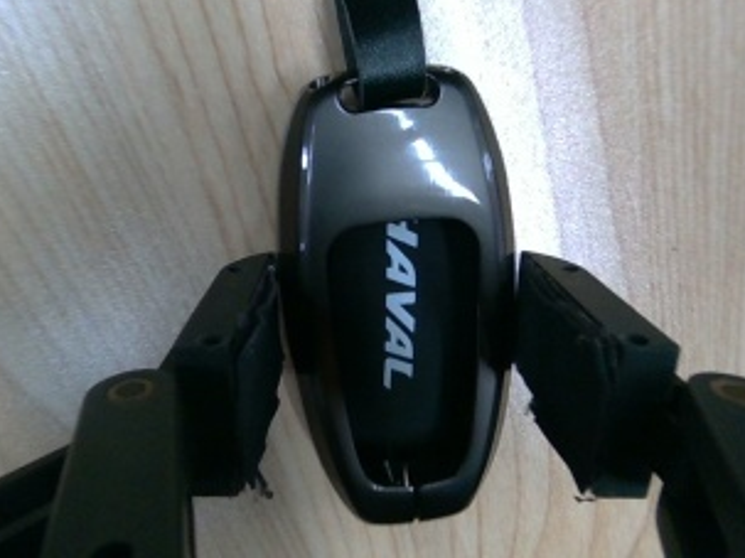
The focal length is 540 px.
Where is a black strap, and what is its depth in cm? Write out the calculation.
Location: (379, 25)
Endpoints: (342, 40), (419, 26)
Span in the image = √((419 - 342)² + (40 - 26)²) = 78 px
Physical span ≈ 1.1 cm
Depth = focal length · physical span / span in the image = 540 · 1.1 / 78 = 7.6 cm
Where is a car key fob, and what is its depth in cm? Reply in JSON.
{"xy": [397, 274], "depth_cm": 8.3}
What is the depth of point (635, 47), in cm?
9.9
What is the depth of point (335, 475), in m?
0.092
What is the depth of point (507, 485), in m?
0.126
